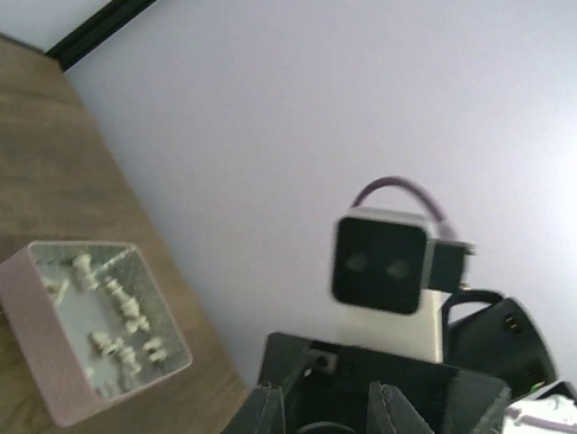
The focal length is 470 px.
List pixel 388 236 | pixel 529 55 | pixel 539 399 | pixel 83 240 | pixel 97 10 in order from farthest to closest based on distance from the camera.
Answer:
pixel 97 10
pixel 529 55
pixel 83 240
pixel 539 399
pixel 388 236

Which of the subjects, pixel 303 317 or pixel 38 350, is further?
pixel 303 317

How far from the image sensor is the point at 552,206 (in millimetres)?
683

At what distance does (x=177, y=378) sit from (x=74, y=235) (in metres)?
0.226

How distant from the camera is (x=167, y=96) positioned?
83.0 cm

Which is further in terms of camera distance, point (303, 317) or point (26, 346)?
point (303, 317)

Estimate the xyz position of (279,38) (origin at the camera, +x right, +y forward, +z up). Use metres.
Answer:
(-0.014, 0.781, 0.292)

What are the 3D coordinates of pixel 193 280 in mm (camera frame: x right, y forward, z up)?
(-165, 825, -112)

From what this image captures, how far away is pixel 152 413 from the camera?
53.6cm

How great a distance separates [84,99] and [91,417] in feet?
1.964

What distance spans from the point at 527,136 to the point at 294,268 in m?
0.424

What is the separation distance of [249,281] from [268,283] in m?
0.034

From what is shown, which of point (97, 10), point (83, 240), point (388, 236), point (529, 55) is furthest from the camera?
point (97, 10)

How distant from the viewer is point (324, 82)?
0.765 meters

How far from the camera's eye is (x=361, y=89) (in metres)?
0.751

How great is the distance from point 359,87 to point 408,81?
7.7 centimetres

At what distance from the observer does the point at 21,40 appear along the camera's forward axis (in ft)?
2.598

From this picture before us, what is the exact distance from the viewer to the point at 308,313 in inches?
30.79

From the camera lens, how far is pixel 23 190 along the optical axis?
568 mm

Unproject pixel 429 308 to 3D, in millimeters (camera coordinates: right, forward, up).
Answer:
(62, 198, -40)

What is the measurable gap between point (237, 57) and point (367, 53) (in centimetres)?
21.7

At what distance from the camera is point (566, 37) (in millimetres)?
673

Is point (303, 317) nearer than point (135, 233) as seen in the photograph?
No
